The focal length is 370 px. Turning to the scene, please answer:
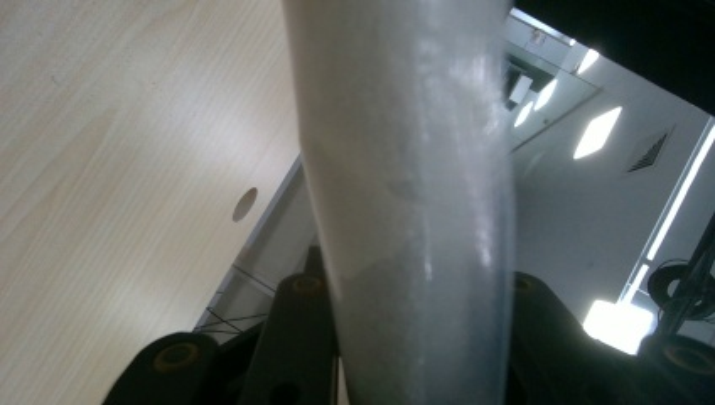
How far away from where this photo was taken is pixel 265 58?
28.7 cm

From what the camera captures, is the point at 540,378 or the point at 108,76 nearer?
the point at 540,378

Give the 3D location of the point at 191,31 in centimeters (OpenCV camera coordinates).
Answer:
(-9.3, -9.6, 20.5)

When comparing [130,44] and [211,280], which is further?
[211,280]

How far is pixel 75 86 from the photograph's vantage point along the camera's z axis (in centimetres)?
16.1

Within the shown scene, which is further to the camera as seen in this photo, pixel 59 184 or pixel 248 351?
pixel 59 184

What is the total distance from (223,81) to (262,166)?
0.141 m

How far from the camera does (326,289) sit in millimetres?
78

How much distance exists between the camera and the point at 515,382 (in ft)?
0.209

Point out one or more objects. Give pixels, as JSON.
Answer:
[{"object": "bag", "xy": [405, 193]}]

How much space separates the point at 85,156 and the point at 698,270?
103.2 cm

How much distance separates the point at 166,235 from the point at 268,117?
137 mm

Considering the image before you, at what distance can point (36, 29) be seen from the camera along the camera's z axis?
0.138 metres

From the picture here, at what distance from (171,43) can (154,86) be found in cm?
2.6

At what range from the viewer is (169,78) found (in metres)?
0.208

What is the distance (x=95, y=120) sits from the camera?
0.178 m

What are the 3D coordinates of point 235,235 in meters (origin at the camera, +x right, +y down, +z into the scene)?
(-0.140, 0.038, 0.424)

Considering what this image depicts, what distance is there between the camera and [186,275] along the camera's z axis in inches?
14.28
